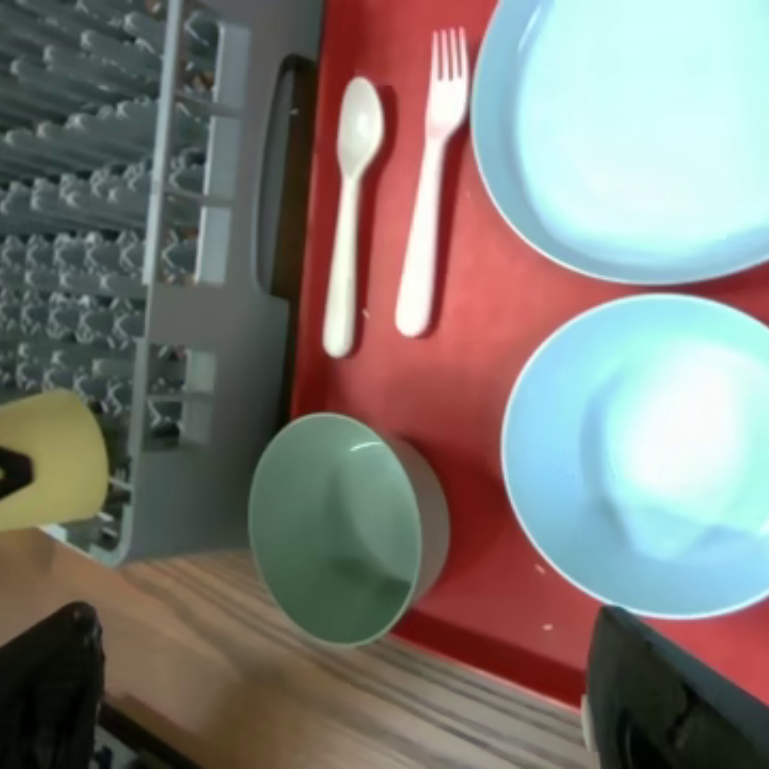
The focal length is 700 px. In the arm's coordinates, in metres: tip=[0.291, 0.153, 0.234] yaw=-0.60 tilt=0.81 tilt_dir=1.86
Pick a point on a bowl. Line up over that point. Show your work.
Bowl: at (676, 449)
Going straight down, the gripper lands at: (718, 492)
Gap right in the picture ≈ -0.016 m
Gap up in the picture ≈ 0.017 m
Picture right, in the arm's axes = (cos(yaw), sin(yaw)) = (cos(-0.60), sin(-0.60)) = (0.825, -0.565)
Picture up, in the arm's axes = (-sin(yaw), cos(yaw)) = (0.565, 0.825)
Move = gap right × picture right + gap up × picture up = -0.016 × (0.825, -0.565) + 0.017 × (0.565, 0.825) = (-0.004, 0.023) m
New position = tip + move = (0.291, 0.153) + (-0.004, 0.023) = (0.287, 0.176) m
Distance to move = √((-0.004)² + 0.023²) = 0.023 m
Lined up to begin with (within 0.02 m)? 0.023 ≥ 0.02, so no
